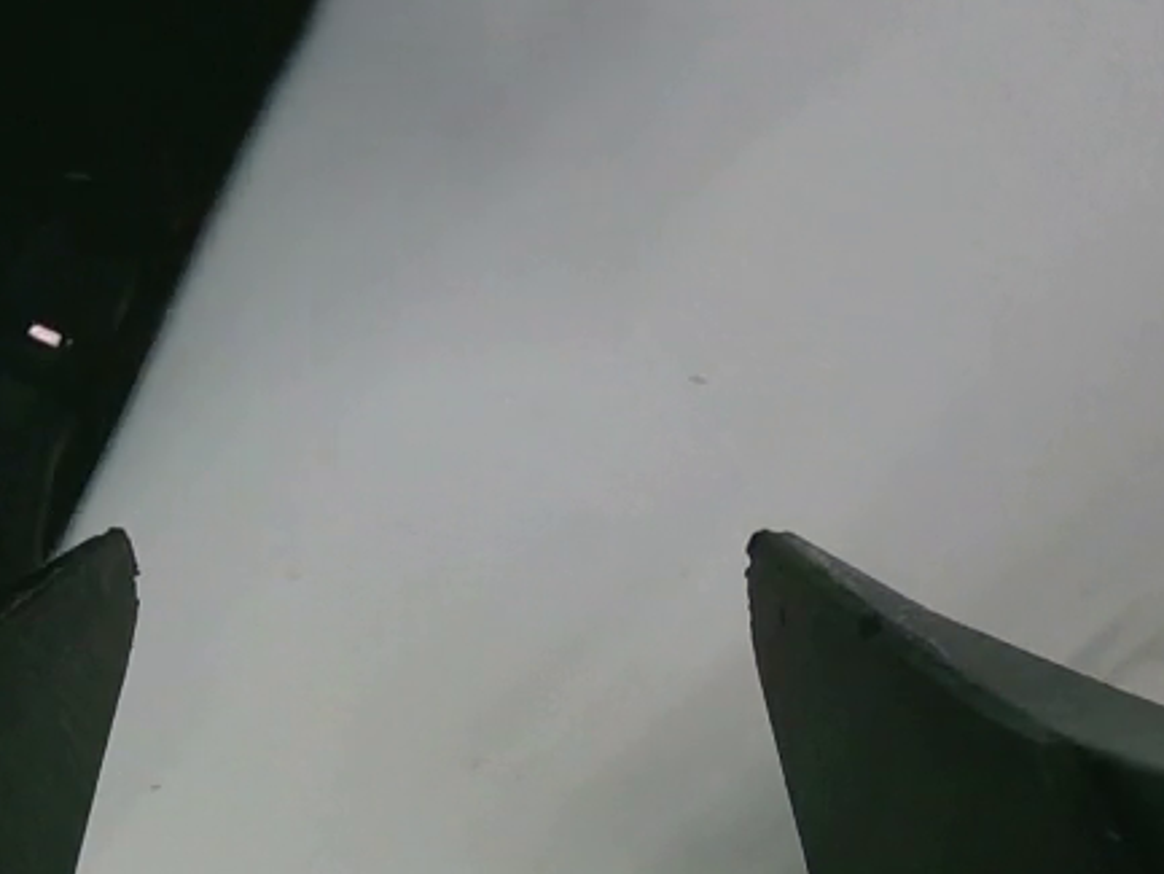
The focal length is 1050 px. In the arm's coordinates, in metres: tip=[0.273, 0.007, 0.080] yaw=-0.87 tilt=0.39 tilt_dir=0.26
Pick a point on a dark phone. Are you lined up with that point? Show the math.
Dark phone: at (44, 22)
Spot straight below the gripper: (379, 354)
Error right in the picture ≈ -0.050 m
Error up in the picture ≈ 0.065 m
Picture right, in the arm's axes = (cos(yaw), sin(yaw)) = (cos(-0.87), sin(-0.87)) = (0.645, -0.764)
Picture up, in the arm's axes = (-sin(yaw), cos(yaw)) = (0.764, 0.645)
Move = error right * picture right + error up * picture up = -0.050 * (0.645, -0.764) + 0.065 * (0.764, 0.645) = (0.017, 0.080) m
Goal = tip + move = (0.273, 0.007) + (0.017, 0.080) = (0.290, 0.087) m
Length of the move = sqrt(0.017^2 + 0.080^2) = 0.082 m
Lined up (within 0.02 m)? 0.082 >= 0.02, so no
